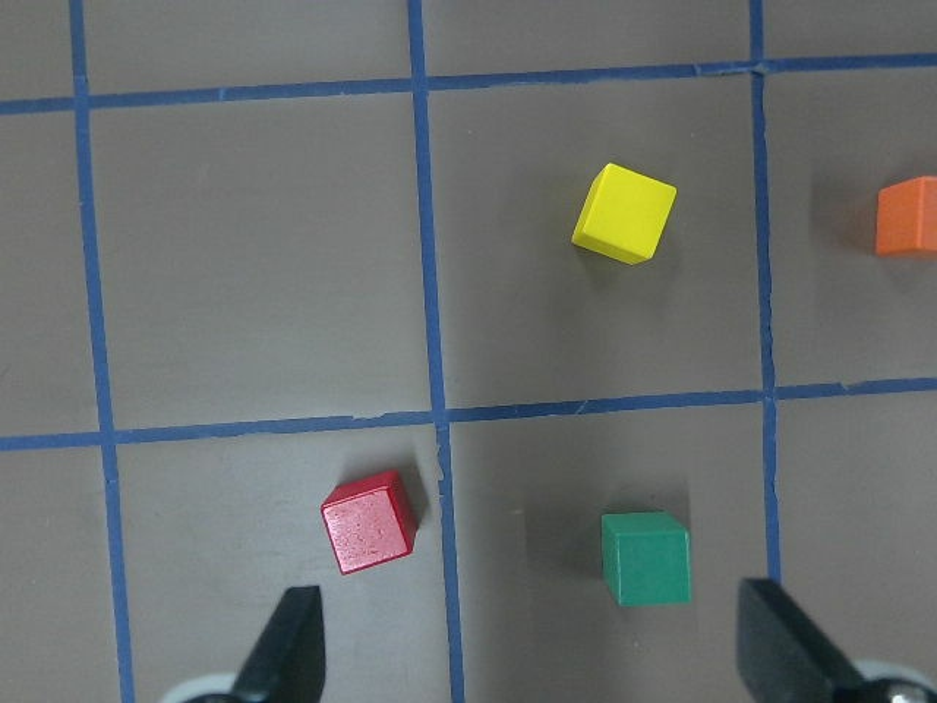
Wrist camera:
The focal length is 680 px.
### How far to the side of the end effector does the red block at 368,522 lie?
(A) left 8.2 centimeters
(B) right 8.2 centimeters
(A)

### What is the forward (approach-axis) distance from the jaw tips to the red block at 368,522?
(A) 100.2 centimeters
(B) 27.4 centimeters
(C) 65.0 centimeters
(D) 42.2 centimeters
(B)

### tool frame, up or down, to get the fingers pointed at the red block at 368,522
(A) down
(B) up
(A)

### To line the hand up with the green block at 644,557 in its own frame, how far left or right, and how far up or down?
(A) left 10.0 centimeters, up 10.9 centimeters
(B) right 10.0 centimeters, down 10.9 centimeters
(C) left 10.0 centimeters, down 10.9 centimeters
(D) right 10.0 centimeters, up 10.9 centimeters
(B)

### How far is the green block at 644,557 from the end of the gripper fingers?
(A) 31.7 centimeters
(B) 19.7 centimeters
(A)

